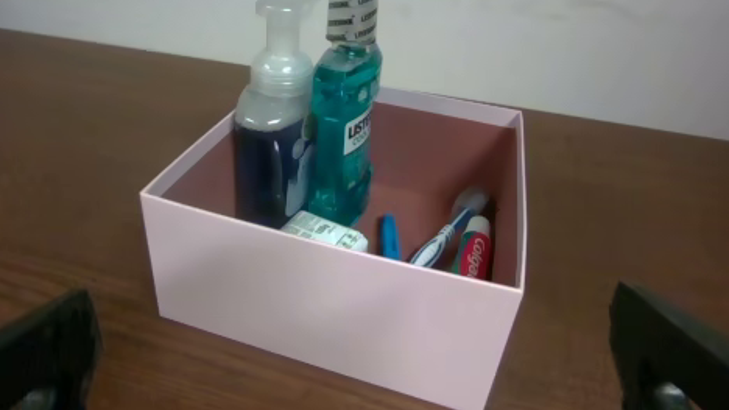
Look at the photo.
Depth-wise, along the approach, the container at [332, 289] lies in front of the fingers by 5in.
